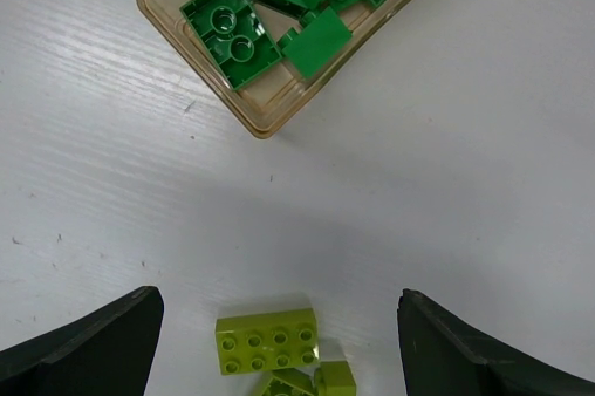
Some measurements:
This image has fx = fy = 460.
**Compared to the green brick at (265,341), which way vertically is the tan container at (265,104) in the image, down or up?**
up

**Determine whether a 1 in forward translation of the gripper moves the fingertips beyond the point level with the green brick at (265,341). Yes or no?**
no

